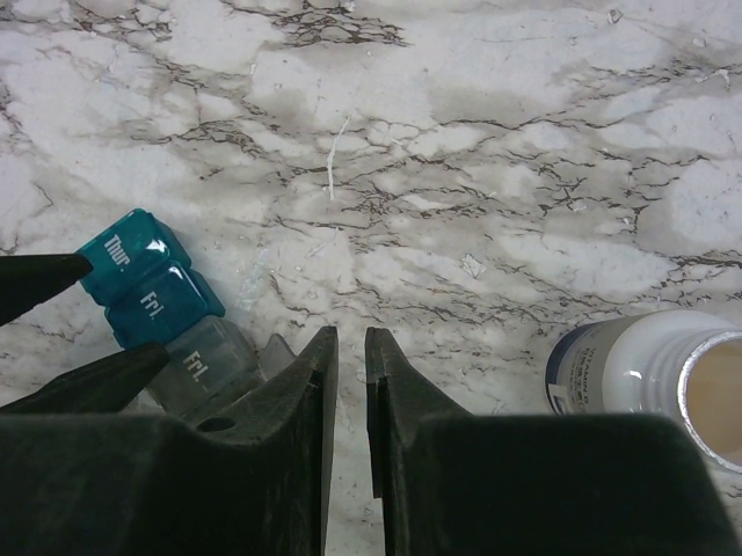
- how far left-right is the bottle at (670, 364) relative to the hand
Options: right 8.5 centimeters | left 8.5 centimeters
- right 8.5 centimeters
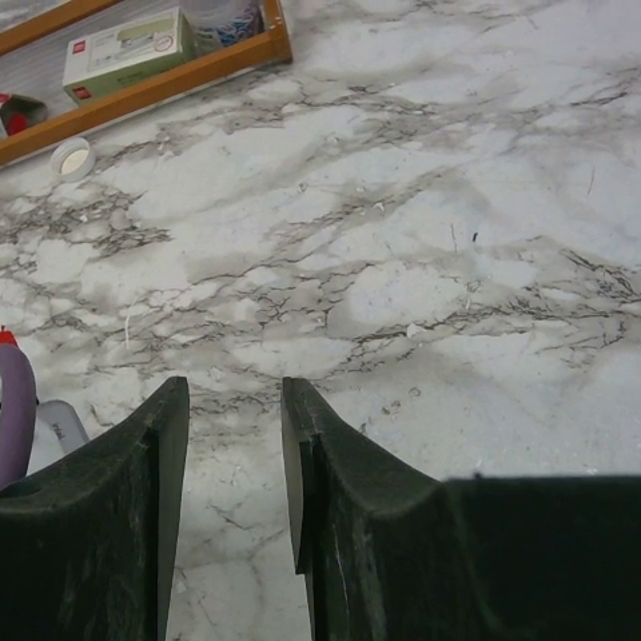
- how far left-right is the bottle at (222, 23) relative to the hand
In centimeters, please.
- left 1.6 centimeters
